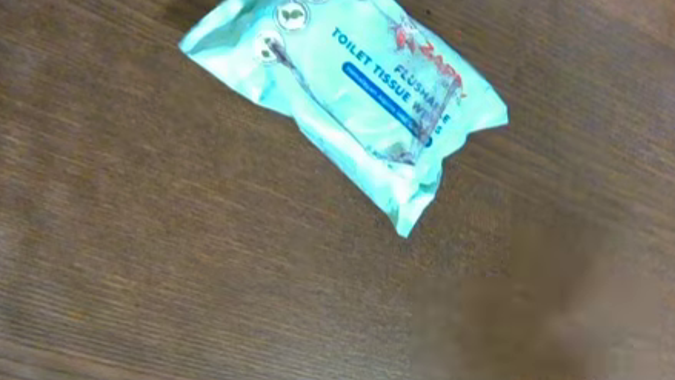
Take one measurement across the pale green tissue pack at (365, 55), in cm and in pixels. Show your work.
Physical size: about 6.2 cm
Edges: (303, 130), (403, 11)
Apparent size = sqrt((403 - 303)^2 + (130 - 11)^2) = 155 px
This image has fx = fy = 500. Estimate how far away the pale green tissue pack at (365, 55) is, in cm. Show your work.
Depth = focal length * physical size / apparent size = 500 * 6.2 / 155 = 20.0 cm
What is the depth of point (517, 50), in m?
0.254
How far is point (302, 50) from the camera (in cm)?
19.6
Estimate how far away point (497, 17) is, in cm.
25.0
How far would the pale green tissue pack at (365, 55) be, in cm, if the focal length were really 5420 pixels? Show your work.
Depth = focal length * physical size / apparent size = 5420 * 6.2 / 155 = 216.8 cm
